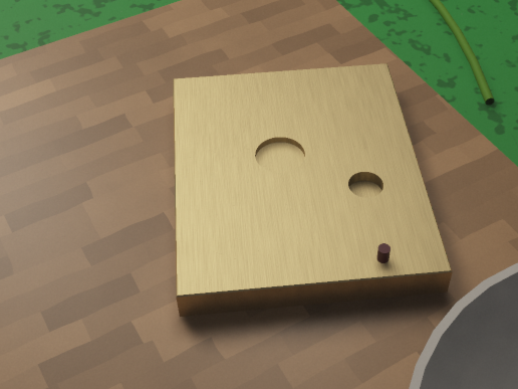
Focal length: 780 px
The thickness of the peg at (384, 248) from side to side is 0.2in.
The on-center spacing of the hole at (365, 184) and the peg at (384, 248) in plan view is 1.5in.
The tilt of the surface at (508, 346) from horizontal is 46 degrees.
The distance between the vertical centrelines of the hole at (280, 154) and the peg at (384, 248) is 2.7in.
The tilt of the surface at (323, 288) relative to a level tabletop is 89 degrees.
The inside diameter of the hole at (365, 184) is 0.6in.
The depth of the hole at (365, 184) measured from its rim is 0.2in.
